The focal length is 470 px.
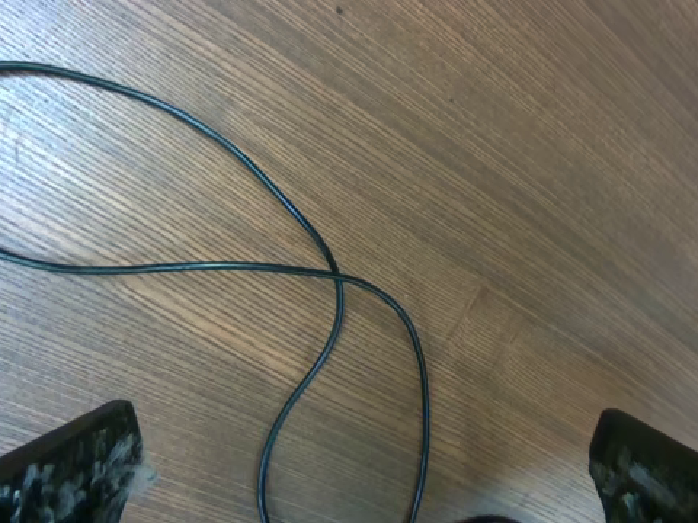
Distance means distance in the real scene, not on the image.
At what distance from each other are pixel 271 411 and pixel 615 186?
0.822 ft

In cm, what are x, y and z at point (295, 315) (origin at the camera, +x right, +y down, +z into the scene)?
(-2.6, 2.7, 23.5)

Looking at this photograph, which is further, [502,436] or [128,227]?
[502,436]

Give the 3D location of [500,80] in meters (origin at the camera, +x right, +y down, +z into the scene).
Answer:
(0.087, -0.104, 0.265)

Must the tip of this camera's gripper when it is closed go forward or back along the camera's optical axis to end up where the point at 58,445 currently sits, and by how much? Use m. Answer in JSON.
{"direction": "back", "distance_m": 0.021}

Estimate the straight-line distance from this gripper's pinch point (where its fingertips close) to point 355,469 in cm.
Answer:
17.1

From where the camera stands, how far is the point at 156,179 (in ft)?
0.699

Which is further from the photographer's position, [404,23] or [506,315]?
[506,315]

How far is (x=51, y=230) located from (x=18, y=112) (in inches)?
1.92

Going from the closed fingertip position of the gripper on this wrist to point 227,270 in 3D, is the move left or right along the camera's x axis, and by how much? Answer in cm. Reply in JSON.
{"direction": "left", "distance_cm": 6.0}

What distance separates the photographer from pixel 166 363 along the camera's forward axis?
217mm

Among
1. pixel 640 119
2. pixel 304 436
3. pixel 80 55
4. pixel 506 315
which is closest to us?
pixel 80 55

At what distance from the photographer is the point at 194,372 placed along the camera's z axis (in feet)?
0.726

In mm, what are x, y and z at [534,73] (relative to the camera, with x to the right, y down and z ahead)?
(109, -111, 272)

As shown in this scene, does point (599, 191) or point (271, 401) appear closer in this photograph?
point (271, 401)

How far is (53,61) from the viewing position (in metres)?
0.199

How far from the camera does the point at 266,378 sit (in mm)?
232

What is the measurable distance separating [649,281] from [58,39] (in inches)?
14.02

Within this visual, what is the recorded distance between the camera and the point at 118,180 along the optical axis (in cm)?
20.8

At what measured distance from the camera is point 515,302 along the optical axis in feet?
0.901

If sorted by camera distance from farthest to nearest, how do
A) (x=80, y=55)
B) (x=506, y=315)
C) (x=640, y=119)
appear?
(x=640, y=119)
(x=506, y=315)
(x=80, y=55)

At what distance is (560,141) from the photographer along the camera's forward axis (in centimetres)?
28.0

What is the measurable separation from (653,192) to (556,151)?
0.086 meters

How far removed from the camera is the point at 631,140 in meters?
0.297

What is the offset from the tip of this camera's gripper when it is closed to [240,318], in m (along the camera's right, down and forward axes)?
(-0.055, -0.007, 0.132)

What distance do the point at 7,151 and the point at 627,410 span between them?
0.373 metres

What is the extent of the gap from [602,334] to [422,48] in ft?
0.687
